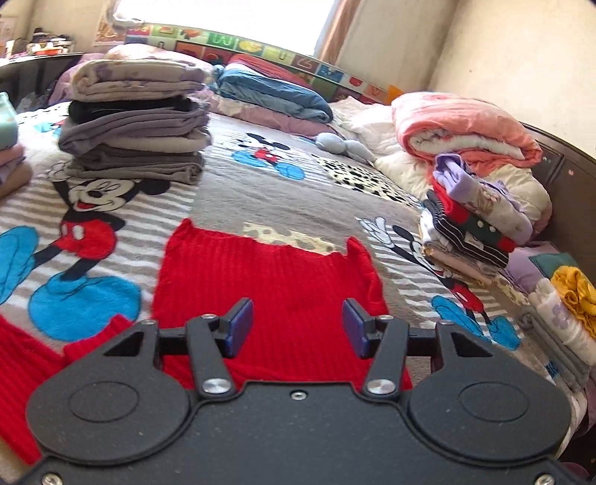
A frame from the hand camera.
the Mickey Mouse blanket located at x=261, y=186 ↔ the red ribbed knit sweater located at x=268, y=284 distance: 27.4 centimetres
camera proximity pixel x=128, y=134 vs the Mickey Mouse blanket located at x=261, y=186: Pixel x=128, y=134
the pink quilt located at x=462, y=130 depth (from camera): 78.4 centimetres
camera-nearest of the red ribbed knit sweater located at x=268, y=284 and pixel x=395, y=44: The red ribbed knit sweater located at x=268, y=284
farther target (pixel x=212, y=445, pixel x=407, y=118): Pixel x=407, y=118
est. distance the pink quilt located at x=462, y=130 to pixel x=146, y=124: 92.7 centimetres
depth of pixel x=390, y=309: 33.2 centimetres
